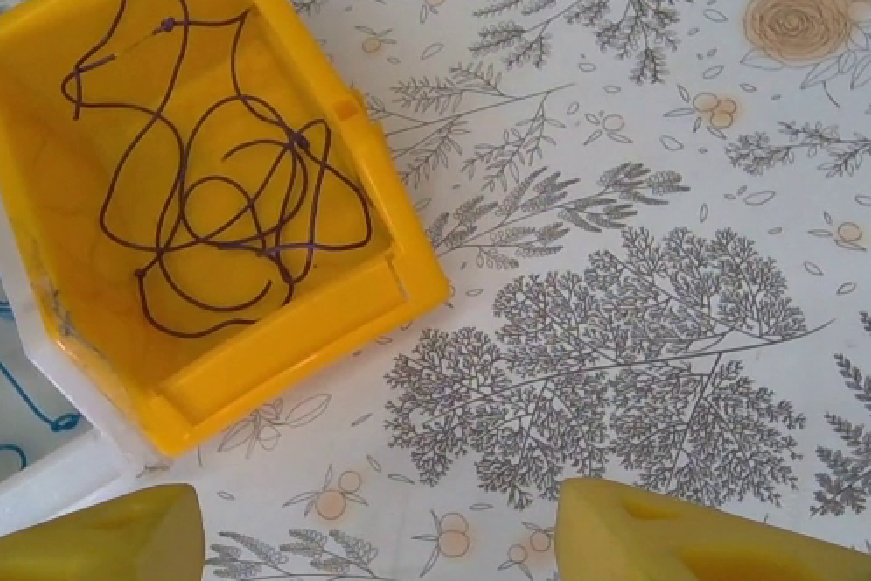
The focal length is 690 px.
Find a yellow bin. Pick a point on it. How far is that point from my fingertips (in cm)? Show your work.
Where the fingertips would meet: pixel (379, 513), depth ≈ 9.3 cm
Yellow bin: pixel (216, 228), depth ≈ 30.1 cm
Forward = object depth − fingertip depth = 30.1 − 9.3 = 20.8 cm
Right of the fingertips ≈ -6.9 cm
Down from the fingertips ≈ -4.7 cm
Distance = √(forward² + right² + down²) = √(20.8² + (-6.9)² + (-4.7)²) = 22.4 cm
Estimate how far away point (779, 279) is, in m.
0.247
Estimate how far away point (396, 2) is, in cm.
32.6
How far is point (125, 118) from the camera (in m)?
0.330
